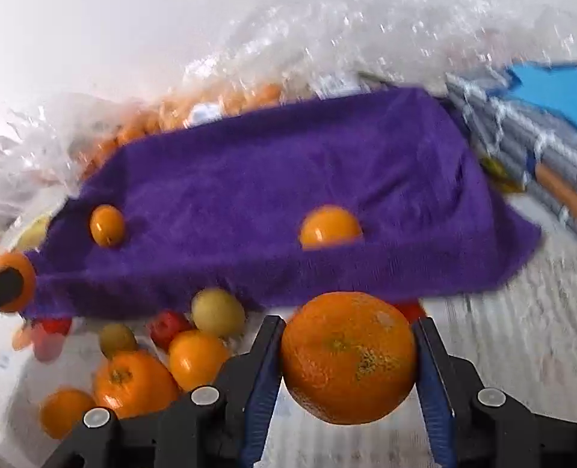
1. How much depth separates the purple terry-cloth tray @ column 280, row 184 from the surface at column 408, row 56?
0.053 m.
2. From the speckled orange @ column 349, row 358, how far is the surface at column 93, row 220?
0.264 m.
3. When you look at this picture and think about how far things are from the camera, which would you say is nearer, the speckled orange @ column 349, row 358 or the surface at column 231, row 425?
The surface at column 231, row 425.
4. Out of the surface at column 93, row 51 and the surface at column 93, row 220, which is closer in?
The surface at column 93, row 220.
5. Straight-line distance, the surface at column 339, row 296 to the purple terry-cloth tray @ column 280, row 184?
0.189 m.
